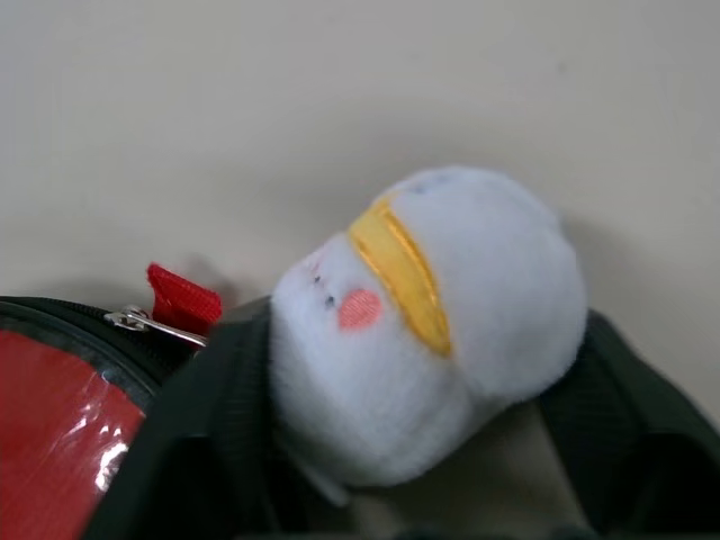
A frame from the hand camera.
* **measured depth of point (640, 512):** 6.8 cm.
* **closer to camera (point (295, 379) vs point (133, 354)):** Point (295, 379).
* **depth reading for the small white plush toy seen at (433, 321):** 6.8 cm.
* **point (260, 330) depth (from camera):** 8.1 cm.
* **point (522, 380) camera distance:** 7.1 cm.
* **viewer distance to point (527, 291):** 6.9 cm.
